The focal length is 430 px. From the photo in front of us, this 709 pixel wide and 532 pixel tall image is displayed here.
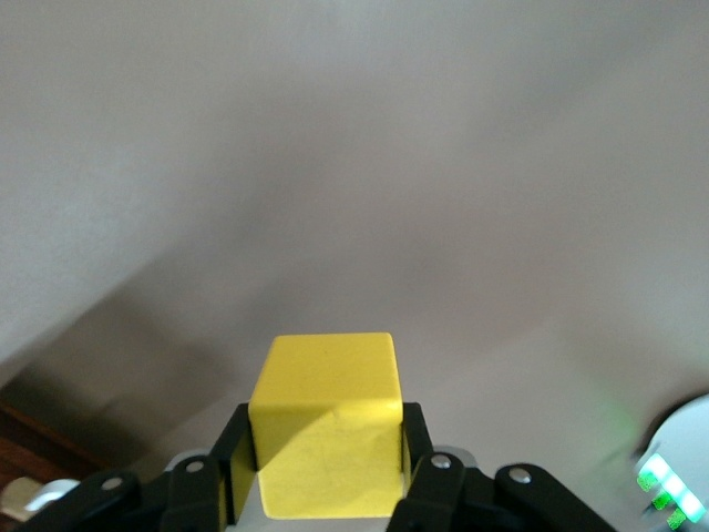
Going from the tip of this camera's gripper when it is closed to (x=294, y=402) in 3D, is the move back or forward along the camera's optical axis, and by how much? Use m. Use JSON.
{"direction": "back", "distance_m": 0.028}

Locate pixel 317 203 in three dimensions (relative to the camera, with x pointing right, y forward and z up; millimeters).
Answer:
(-36, 390, 58)

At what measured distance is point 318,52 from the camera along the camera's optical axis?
1.091 feet

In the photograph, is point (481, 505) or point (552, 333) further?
point (552, 333)

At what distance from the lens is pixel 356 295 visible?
43.9cm

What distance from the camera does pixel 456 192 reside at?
0.395 metres

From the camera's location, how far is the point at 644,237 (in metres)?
0.431

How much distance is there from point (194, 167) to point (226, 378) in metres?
0.237

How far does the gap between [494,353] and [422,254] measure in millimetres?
158

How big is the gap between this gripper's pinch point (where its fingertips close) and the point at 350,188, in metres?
0.258

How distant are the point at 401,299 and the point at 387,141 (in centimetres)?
16.2

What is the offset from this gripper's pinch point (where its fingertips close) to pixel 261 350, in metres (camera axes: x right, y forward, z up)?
(-0.092, 0.299, -0.030)

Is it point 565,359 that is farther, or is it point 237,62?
point 565,359

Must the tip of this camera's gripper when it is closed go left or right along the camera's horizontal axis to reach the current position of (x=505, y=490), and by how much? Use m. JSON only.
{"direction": "right", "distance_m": 0.046}

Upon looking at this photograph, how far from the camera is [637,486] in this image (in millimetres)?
632

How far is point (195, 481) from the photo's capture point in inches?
4.24

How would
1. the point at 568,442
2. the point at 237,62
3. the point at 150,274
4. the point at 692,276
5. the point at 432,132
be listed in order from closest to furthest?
the point at 237,62
the point at 432,132
the point at 150,274
the point at 692,276
the point at 568,442

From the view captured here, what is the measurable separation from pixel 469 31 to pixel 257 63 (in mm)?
168

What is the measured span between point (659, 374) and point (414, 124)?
442mm

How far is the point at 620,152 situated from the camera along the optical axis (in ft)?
1.272

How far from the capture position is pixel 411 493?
100mm

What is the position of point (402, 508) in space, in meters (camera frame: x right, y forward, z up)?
(0.009, 0.089, -0.050)

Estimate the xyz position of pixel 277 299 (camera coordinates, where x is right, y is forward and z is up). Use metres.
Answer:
(-0.081, 0.434, -0.032)

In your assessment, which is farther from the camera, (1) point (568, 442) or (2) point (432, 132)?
(1) point (568, 442)

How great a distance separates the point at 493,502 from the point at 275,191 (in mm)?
323

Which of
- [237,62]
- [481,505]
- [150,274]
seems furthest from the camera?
[150,274]

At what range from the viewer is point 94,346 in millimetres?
443
